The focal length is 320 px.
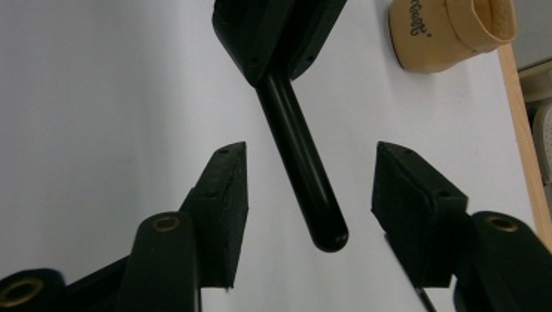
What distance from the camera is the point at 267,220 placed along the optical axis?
0.687ft

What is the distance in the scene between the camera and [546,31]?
1158 mm

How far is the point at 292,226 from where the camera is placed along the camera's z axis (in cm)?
21.7

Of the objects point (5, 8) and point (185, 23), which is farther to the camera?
point (185, 23)

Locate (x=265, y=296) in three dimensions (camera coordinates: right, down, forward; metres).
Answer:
(-0.006, 0.086, 0.201)

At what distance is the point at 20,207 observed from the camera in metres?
0.15

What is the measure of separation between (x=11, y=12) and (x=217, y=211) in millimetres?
173

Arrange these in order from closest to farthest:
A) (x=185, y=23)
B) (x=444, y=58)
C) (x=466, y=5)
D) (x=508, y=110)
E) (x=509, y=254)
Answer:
(x=509, y=254)
(x=185, y=23)
(x=466, y=5)
(x=444, y=58)
(x=508, y=110)

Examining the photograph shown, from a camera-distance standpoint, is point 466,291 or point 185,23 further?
point 185,23

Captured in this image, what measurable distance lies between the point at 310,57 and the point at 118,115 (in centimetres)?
11.9

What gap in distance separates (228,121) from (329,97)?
3.48 inches

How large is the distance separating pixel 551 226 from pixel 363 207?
35.9 cm

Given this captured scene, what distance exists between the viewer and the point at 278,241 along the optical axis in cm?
21.1

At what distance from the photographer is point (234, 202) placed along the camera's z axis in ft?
0.27

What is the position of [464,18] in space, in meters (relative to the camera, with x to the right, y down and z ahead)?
(0.145, -0.106, 0.240)

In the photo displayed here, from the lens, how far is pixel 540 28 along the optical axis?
3.840 feet

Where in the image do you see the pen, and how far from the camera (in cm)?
(301, 165), 10.2 cm

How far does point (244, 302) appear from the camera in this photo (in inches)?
7.62
